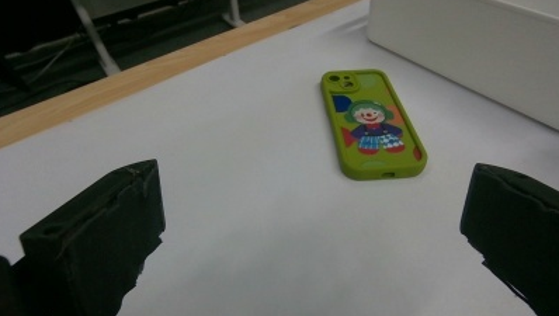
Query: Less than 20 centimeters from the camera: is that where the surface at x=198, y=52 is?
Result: no
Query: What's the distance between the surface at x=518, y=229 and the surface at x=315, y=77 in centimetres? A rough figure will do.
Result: approximately 33 centimeters
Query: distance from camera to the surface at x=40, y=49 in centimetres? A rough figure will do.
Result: approximately 174 centimeters
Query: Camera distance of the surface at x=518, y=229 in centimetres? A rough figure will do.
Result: approximately 6 centimeters
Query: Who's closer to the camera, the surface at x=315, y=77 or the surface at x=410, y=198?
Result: the surface at x=410, y=198
